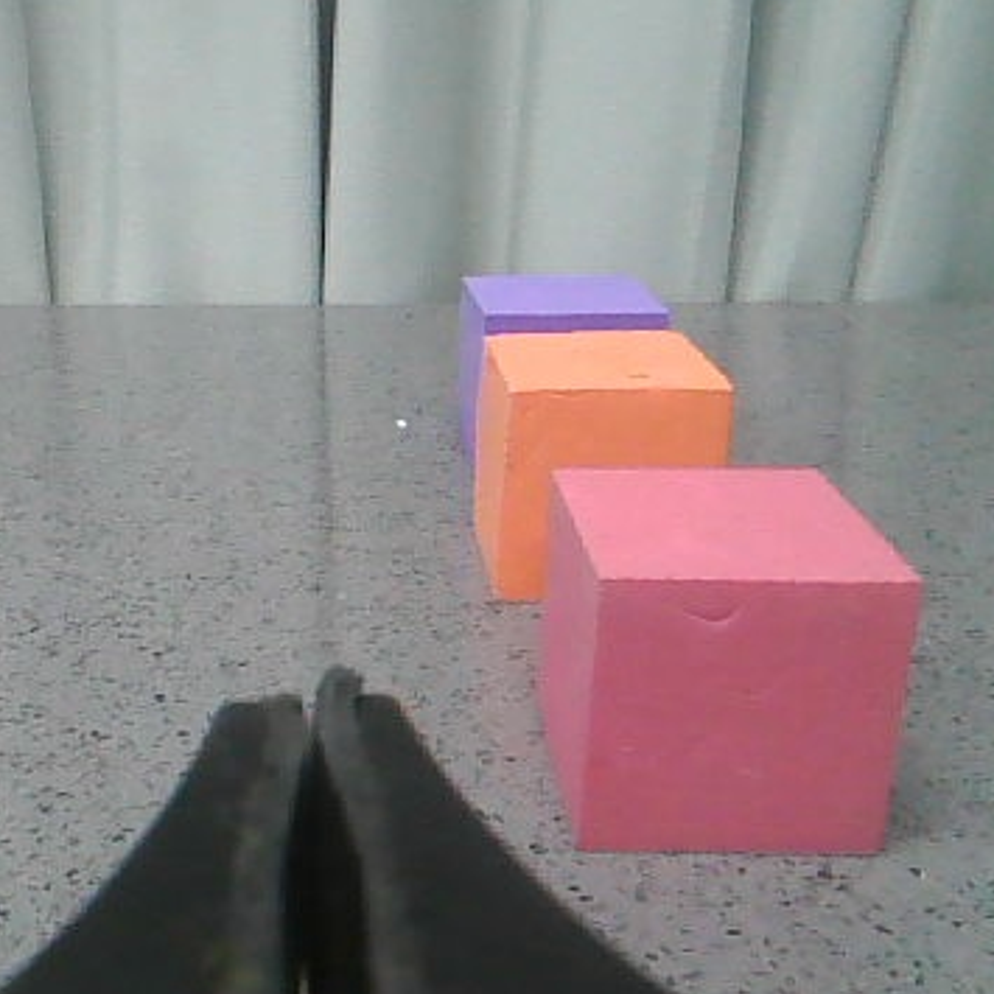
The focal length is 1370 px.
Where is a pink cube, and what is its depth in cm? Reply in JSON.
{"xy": [729, 609], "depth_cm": 25.4}
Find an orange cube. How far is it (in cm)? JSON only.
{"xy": [578, 399], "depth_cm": 36.0}
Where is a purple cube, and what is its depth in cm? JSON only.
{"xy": [499, 301], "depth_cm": 46.8}
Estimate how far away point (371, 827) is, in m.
0.09
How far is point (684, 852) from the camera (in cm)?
27.5
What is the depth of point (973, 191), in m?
0.71
